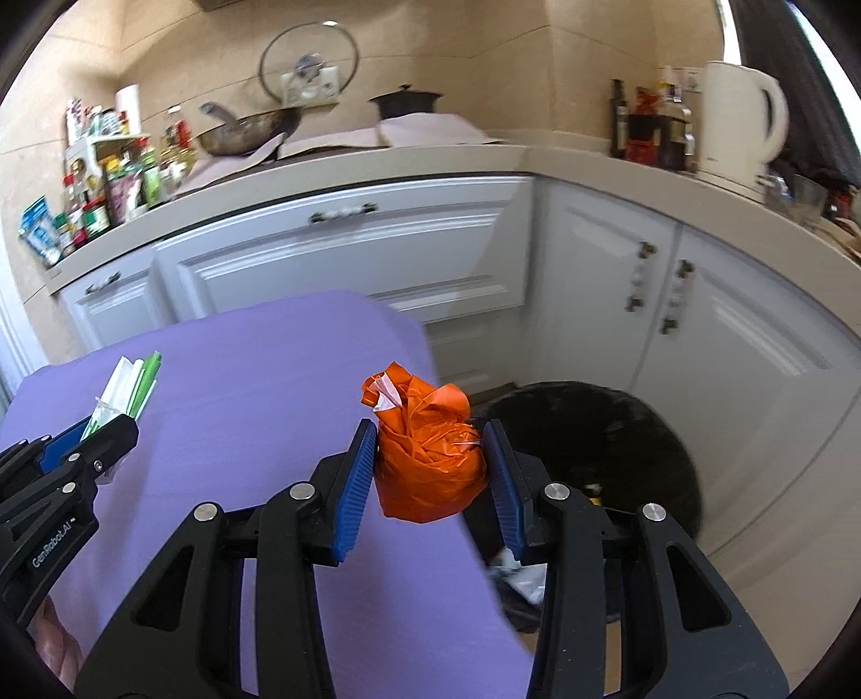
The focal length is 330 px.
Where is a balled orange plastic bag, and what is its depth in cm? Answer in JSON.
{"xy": [429, 471], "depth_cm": 9.8}
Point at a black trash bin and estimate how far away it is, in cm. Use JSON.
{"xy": [590, 433], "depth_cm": 37.0}
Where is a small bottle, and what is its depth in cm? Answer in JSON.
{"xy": [617, 102], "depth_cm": 59.6}
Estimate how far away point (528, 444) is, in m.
0.390
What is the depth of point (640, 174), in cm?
36.0
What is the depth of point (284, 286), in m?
0.588
